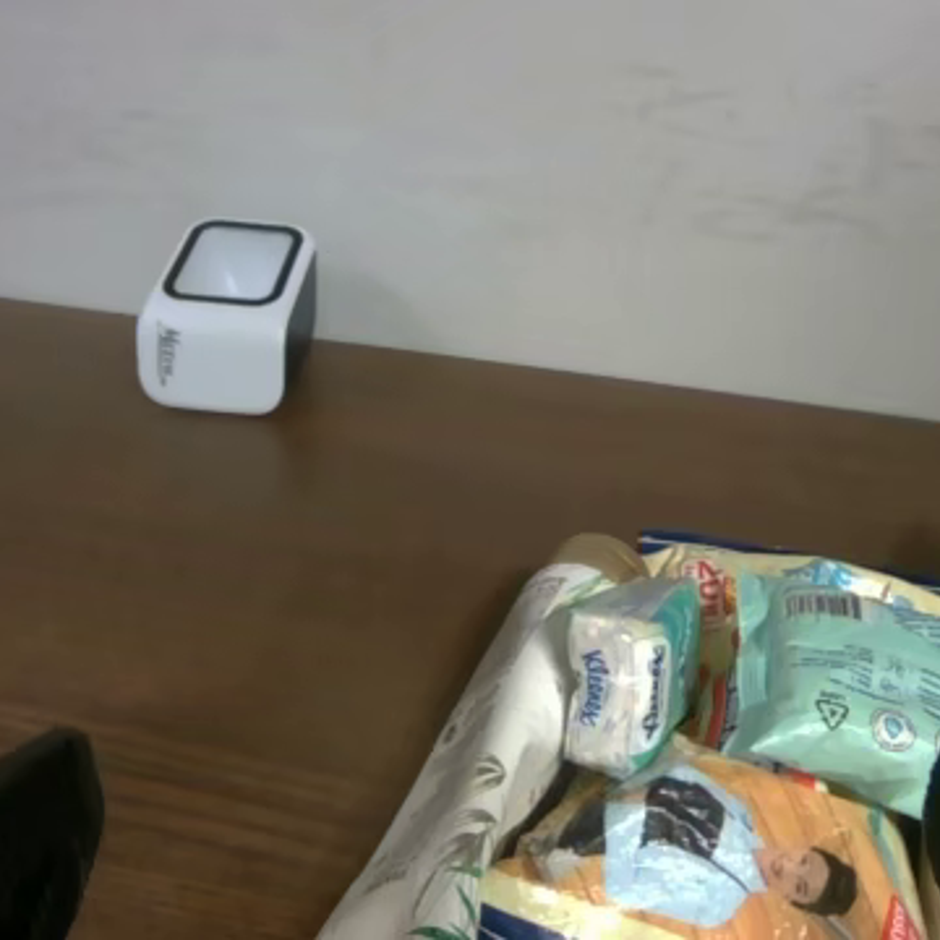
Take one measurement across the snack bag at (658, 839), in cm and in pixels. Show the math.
Real span: about 10.5 cm
Endpoints: (520, 839), (899, 839)
Span in pixels = 899 - 520 = 379 px
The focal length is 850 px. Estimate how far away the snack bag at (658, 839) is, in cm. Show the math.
Depth = focal length * real span / span in pixels = 850 * 10.5 / 379 = 23.5 cm
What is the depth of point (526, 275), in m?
0.60
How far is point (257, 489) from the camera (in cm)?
45.6
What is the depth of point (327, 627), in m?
0.36
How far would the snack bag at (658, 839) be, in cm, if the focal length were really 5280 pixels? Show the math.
Depth = focal length * real span / span in pixels = 5280 * 10.5 / 379 = 146.3 cm
